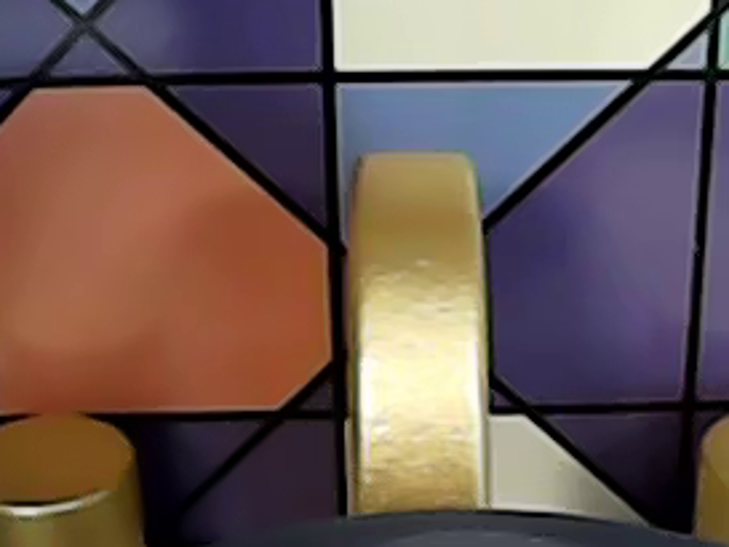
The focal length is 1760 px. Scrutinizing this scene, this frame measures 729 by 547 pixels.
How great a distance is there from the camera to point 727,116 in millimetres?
265

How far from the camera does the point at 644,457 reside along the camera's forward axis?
0.293 meters

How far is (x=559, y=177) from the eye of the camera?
27.0cm

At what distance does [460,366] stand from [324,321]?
8.0cm

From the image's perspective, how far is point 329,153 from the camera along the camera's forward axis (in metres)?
0.270

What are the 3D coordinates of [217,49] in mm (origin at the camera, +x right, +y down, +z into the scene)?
(-22, -33, 263)

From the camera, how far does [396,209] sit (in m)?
0.213

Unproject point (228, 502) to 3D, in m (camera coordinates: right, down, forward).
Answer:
(-0.023, 0.039, 0.299)

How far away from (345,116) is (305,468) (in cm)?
6.3

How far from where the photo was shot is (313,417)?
29.1 cm

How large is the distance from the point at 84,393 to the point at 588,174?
0.090m

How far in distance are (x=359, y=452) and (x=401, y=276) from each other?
0.022 meters

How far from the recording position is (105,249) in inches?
10.99

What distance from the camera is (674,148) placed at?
0.878 ft

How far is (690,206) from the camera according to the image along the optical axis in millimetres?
272

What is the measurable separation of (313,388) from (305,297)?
0.017m

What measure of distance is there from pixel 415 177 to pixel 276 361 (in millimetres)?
76

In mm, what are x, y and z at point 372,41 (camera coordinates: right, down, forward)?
(1, -34, 262)
